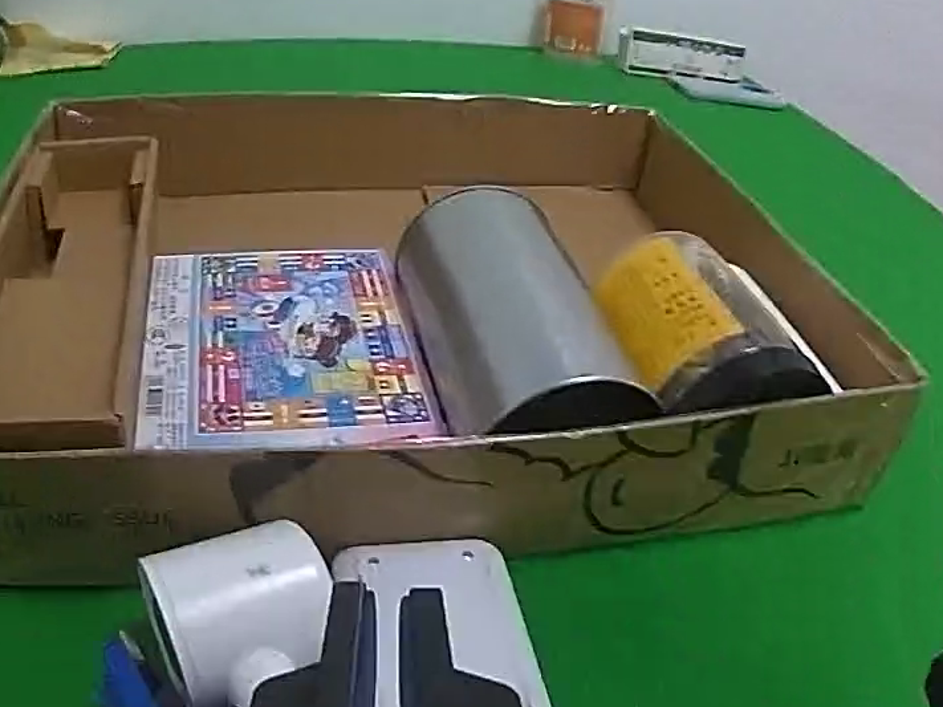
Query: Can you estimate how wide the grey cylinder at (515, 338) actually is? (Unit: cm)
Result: 8.0 centimetres
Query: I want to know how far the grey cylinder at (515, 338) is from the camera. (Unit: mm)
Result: 323 millimetres
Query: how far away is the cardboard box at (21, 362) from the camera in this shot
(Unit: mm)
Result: 331 millimetres
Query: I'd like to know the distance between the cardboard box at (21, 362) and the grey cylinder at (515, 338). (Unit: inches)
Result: 8.3 inches
